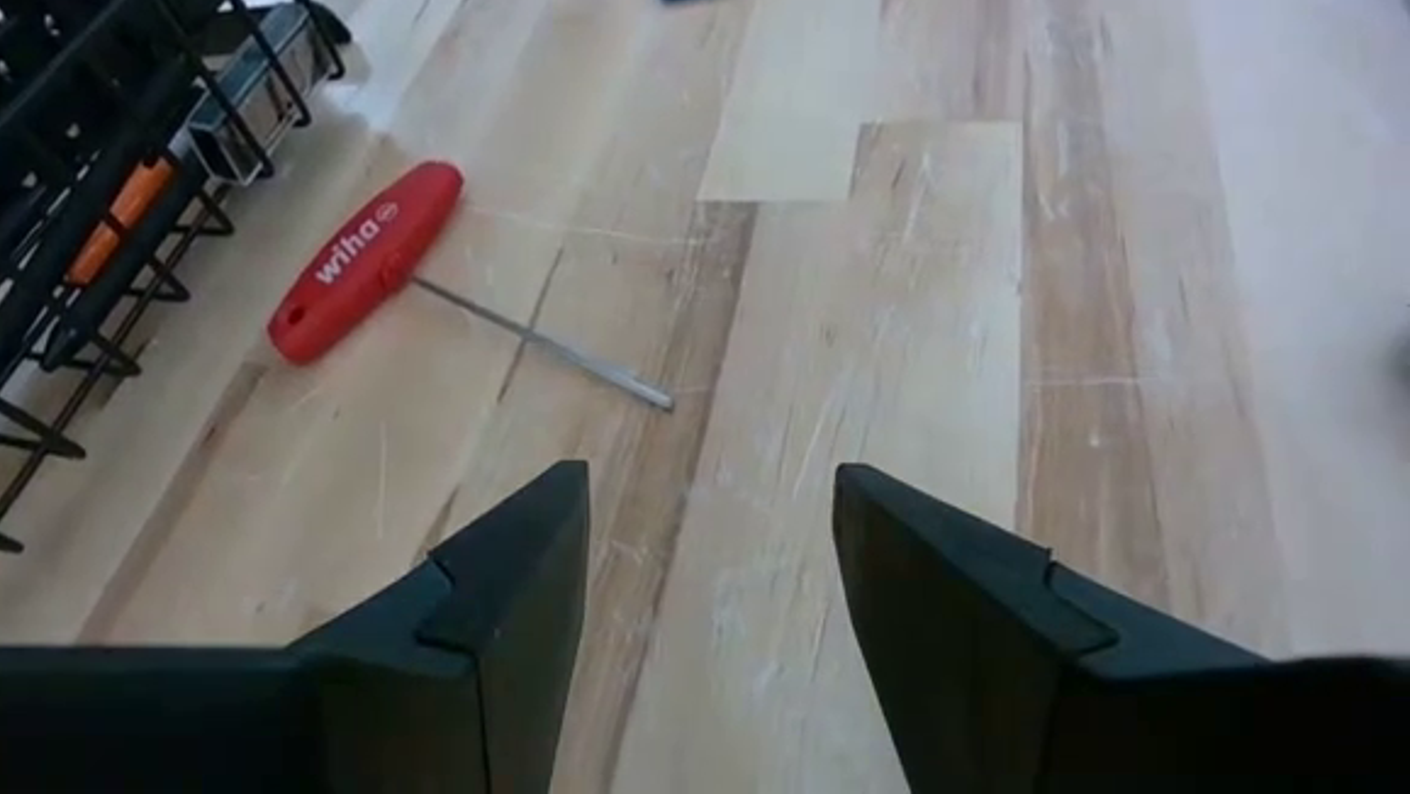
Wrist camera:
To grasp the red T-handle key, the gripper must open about 26 mm.
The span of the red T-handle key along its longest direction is 77 mm.
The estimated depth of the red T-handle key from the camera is 234 mm.
